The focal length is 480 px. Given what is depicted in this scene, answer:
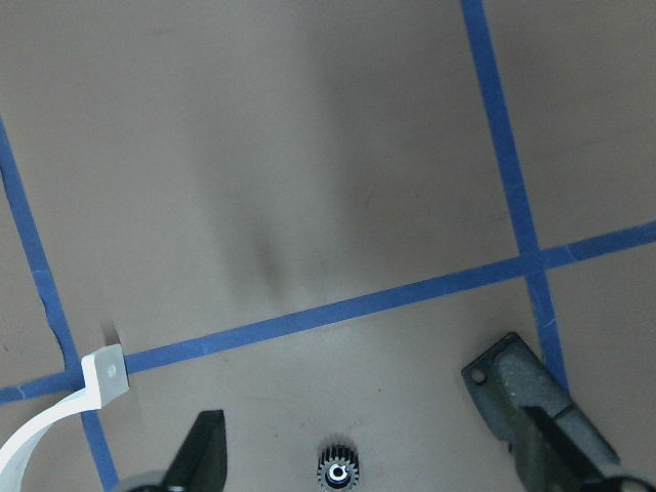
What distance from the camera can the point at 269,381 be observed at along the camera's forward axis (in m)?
0.248

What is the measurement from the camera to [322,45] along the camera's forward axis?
8.97 inches

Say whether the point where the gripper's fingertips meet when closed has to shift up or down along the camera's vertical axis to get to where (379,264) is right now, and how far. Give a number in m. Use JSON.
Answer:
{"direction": "up", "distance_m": 0.049}

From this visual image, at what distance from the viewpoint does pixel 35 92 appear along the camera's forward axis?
0.770ft

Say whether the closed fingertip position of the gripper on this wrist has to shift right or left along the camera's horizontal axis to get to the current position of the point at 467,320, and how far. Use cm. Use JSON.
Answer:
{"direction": "right", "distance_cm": 5.7}

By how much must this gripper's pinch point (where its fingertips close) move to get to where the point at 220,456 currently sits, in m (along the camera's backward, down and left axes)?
(0.020, 0.004, 0.045)

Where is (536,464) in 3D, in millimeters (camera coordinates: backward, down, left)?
(-130, 60, -57)

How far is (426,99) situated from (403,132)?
0.019 metres

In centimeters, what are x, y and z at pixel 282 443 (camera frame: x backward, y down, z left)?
(-25.2, 10.4, 2.6)

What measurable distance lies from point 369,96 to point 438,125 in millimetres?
36

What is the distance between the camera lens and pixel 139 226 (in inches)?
9.49

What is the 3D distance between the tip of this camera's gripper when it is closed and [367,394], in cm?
8.9

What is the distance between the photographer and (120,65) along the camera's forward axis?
0.232m

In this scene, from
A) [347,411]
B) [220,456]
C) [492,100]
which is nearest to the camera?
[220,456]

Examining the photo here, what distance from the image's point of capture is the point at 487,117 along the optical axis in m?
0.229

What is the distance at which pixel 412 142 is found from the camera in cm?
23.2

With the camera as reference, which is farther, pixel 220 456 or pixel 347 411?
pixel 347 411

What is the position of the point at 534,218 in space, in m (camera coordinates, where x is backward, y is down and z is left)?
(-0.234, -0.014, -0.100)

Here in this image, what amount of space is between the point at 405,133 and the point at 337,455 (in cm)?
16.6

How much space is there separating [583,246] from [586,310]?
3.2cm

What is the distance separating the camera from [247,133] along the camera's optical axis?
0.234m

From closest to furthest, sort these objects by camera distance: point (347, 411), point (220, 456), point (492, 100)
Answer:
point (220, 456), point (492, 100), point (347, 411)

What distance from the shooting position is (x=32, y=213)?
24.2 cm

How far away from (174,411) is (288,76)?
0.598 feet

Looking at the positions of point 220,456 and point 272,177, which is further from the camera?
point 272,177

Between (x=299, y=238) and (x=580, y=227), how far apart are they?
13.9 centimetres
